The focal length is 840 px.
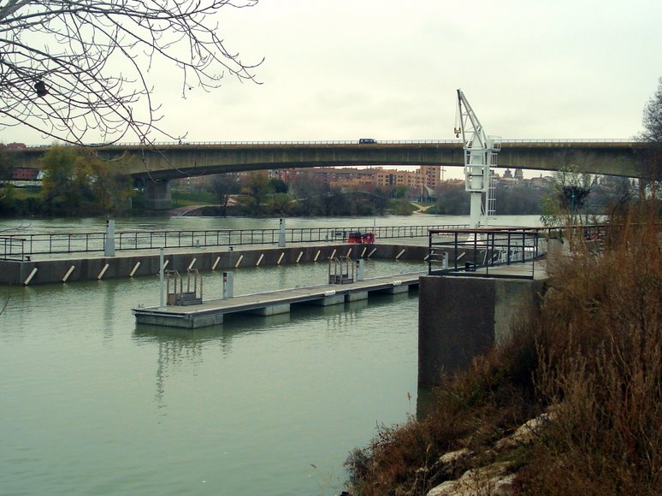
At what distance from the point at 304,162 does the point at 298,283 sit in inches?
971

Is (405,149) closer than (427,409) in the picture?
No

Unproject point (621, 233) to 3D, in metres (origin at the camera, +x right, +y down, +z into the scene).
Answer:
(3.81, -0.20, 11.09)

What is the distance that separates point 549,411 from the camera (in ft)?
26.1

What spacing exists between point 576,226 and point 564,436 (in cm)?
773

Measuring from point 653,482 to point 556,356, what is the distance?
430 centimetres

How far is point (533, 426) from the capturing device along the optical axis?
27.4 ft

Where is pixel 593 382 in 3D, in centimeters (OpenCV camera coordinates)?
(219, 113, 707)

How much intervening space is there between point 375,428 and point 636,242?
488 cm

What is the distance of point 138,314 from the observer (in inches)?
854

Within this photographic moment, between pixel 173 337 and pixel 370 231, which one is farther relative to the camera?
pixel 370 231

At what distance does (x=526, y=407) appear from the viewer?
10135 millimetres

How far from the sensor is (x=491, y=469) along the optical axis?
26.4 feet

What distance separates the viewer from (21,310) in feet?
77.0

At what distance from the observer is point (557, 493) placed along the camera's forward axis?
5.90 meters

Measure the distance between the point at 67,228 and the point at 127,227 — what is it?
4.70 m

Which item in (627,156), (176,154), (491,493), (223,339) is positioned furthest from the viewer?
(627,156)

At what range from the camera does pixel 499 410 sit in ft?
33.9

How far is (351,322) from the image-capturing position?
2377 cm

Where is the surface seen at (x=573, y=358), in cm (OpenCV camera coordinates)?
(221, 101, 772)

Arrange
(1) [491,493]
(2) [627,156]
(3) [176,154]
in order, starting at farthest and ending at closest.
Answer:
1. (2) [627,156]
2. (3) [176,154]
3. (1) [491,493]

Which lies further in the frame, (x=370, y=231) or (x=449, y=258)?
(x=370, y=231)

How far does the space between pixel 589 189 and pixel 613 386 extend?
1551 inches
